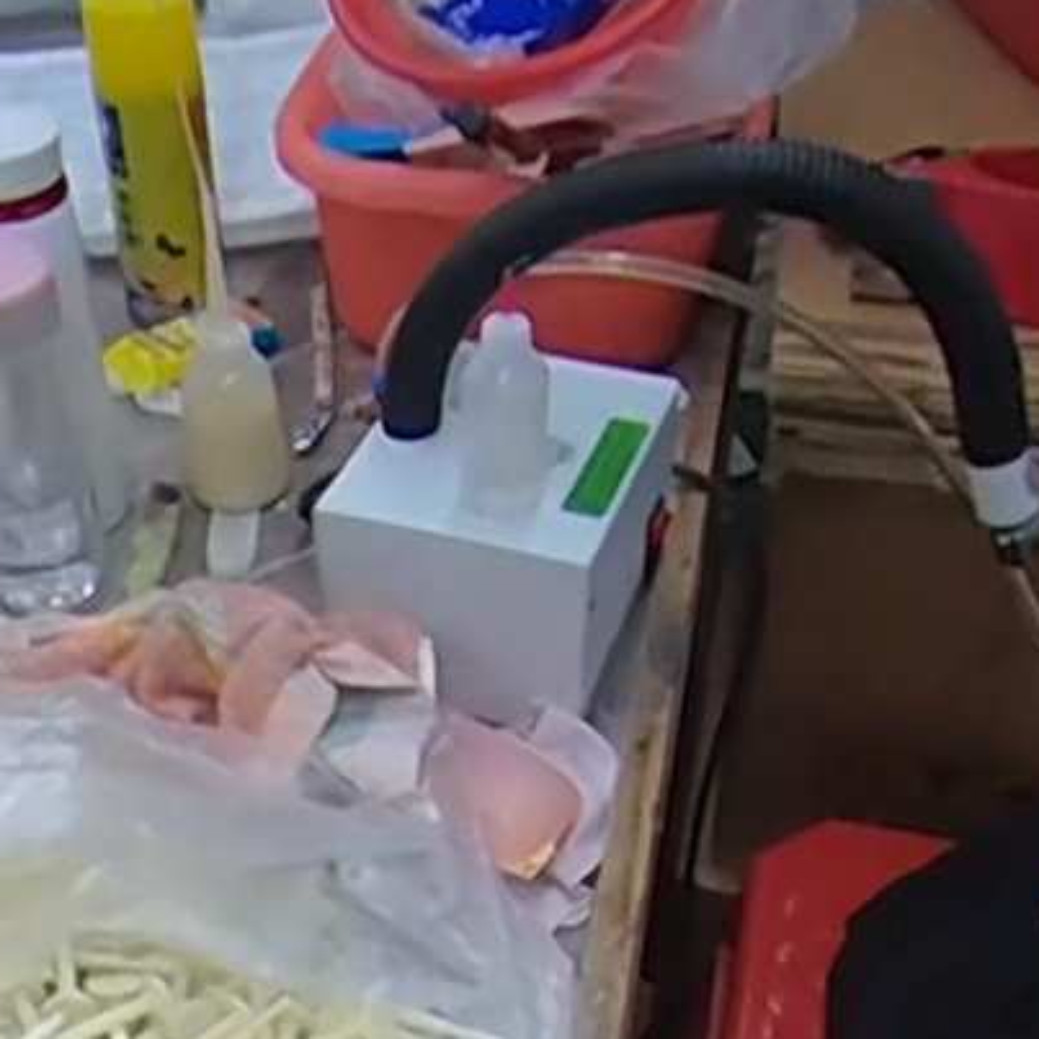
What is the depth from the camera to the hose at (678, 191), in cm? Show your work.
Edges: (399, 322), (1019, 351)
Actual size parallel to the image plane: about 26.0 cm
Size in pixels = sqrt((1019 - 399)^2 + (351 - 322)^2) = 621 px
Focal length: about 1570 px
Depth = focal length * actual size / size in pixels = 1570 * 26.0 / 621 = 65.7 cm
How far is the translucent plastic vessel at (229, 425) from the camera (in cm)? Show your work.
Edges: (206, 311), (234, 514)
Actual size parallel to the image plane: about 11.0 cm
Size in pixels = sqrt((234 - 206)^2 + (514 - 311)^2) = 205 px
Depth = focal length * actual size / size in pixels = 1570 * 11.0 / 205 = 84.2 cm
